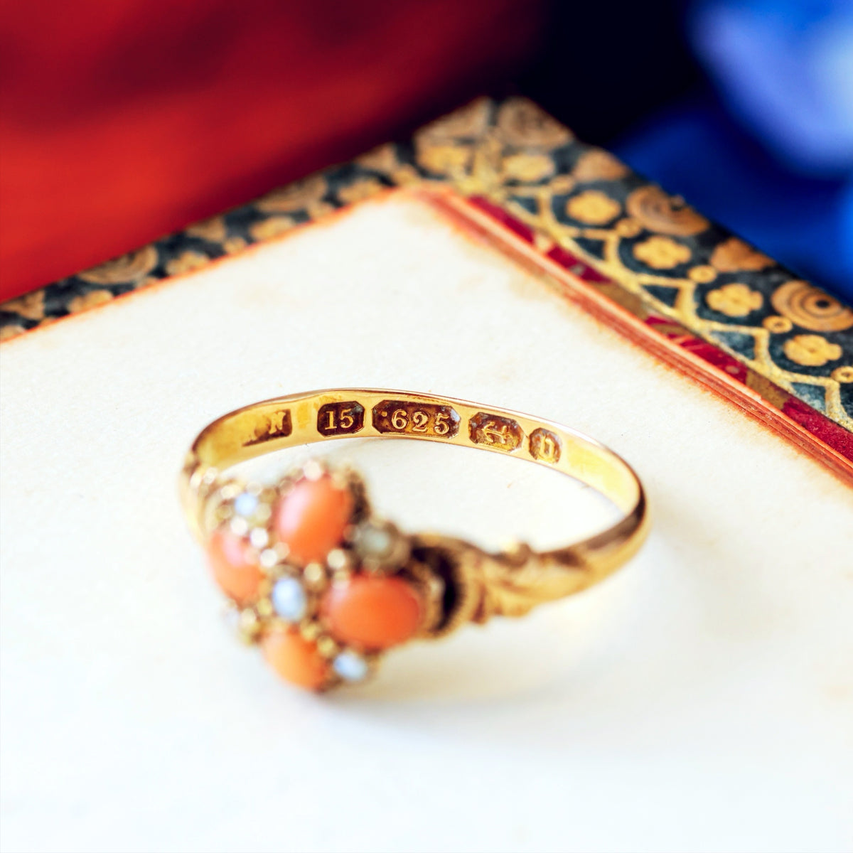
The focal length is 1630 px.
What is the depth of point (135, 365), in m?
0.083
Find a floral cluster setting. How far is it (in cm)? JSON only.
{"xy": [317, 574], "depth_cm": 6.4}
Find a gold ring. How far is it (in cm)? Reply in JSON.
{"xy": [362, 556], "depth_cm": 6.4}
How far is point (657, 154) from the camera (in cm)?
10.4
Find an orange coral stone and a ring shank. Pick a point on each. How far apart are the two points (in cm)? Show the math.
Orange coral stone: at (372, 611), depth ≈ 6.4 cm
Ring shank: at (444, 430), depth ≈ 8.0 cm
Offset across the image ≈ 0.8 cm
Depth offset = 8.0 - 6.4 = 1.6 cm
Straight-line distance = sqrt(offset across the image^2 + depth offset^2) = sqrt(0.8^2 + 1.6^2) = 1.8 cm
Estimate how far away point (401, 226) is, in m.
0.094
